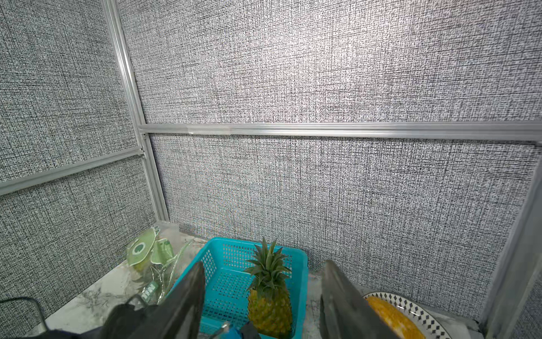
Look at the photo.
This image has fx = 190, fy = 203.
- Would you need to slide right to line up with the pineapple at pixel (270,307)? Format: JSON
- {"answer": true}
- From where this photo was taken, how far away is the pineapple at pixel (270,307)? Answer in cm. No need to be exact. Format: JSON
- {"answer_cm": 43}
